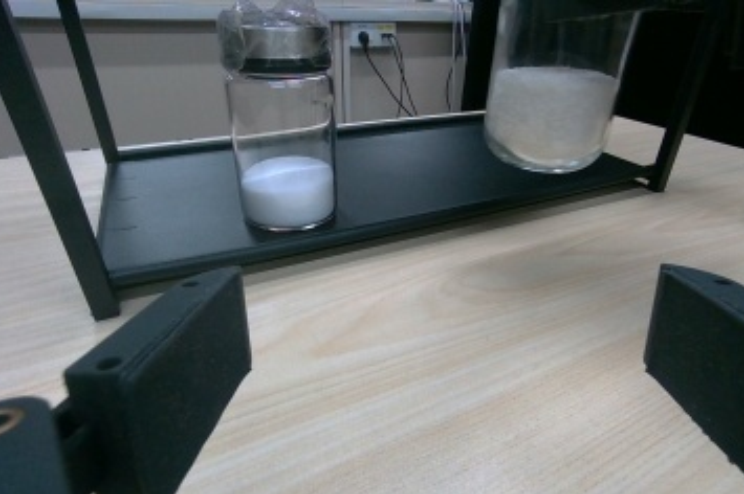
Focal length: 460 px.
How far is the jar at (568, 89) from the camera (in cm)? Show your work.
Actual size ≈ 5.4 cm
Endpoints: (491, 77), (614, 96)
Size in pixels = √((614 - 491)² + (96 - 77)²) = 124 px
Depth = focal length · actual size / size in pixels = 460 · 5.4 / 124 = 20.0 cm
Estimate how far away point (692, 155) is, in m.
0.461
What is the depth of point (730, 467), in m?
0.148
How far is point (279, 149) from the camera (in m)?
0.236
